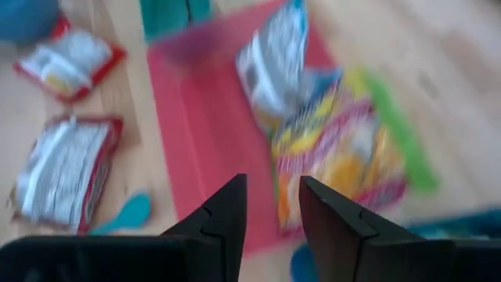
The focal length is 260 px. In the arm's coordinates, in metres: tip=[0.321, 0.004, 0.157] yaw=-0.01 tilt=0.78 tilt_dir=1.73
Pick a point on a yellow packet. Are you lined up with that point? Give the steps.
Yellow packet: at (333, 145)
Where the gripper would land if lowered vertically: (287, 221)
Offset right in the picture ≈ 0.040 m
Offset up in the picture ≈ 0.051 m
Picture right, in the arm's axes = (cos(yaw), sin(yaw)) = (cos(-0.01), sin(-0.01)) = (1.000, -0.010)
Picture up, in the arm's axes = (-sin(yaw), cos(yaw)) = (0.010, 1.000)
Move = offset right · picture right + offset up · picture up = 0.040 · (1.000, -0.010) + 0.051 · (0.010, 1.000) = (0.041, 0.051) m
New position = tip + move = (0.321, 0.004) + (0.041, 0.051) = (0.362, 0.055) m
Length of the move = √(0.041² + 0.051²) = 0.065 m
Lined up (within 0.02 m)? 0.065 ≥ 0.02, so no
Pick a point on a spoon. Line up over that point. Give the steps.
Spoon: at (131, 218)
Where the gripper would land if lowered vertically: (287, 221)
Offset right in the picture ≈ -0.175 m
Offset up in the picture ≈ 0.009 m
Picture right, in the arm's axes = (cos(yaw), sin(yaw)) = (cos(-0.01), sin(-0.01)) = (1.000, -0.010)
Picture up, in the arm's axes = (-sin(yaw), cos(yaw)) = (0.010, 1.000)
Move = offset right · picture right + offset up · picture up = -0.175 · (1.000, -0.010) + 0.009 · (0.010, 1.000) = (-0.175, 0.011) m
New position = tip + move = (0.321, 0.004) + (-0.175, 0.011) = (0.146, 0.015) m
Length of the move = √((-0.175)² + 0.011²) = 0.175 m
Lined up to begin with (within 0.02 m)? 0.175 ≥ 0.02, so no
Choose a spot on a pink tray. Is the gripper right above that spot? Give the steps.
Pink tray: at (214, 140)
Where the gripper would land if lowered vertically: (287, 221)
Offset right in the picture ≈ -0.083 m
Offset up in the picture ≈ 0.100 m
Picture right, in the arm's axes = (cos(yaw), sin(yaw)) = (cos(-0.01), sin(-0.01)) = (1.000, -0.010)
Picture up, in the arm's axes = (-sin(yaw), cos(yaw)) = (0.010, 1.000)
Move = offset right · picture right + offset up · picture up = -0.083 · (1.000, -0.010) + 0.100 · (0.010, 1.000) = (-0.082, 0.101) m
New position = tip + move = (0.321, 0.004) + (-0.082, 0.101) = (0.239, 0.105) m
Length of the move = √((-0.082)² + 0.101²) = 0.130 m
Lined up (within 0.02 m)? 0.130 ≥ 0.02, so no
